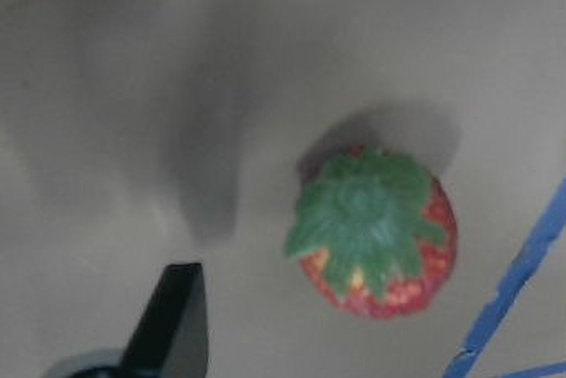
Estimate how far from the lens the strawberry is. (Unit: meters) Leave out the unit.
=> 0.136
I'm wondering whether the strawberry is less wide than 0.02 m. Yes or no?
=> No
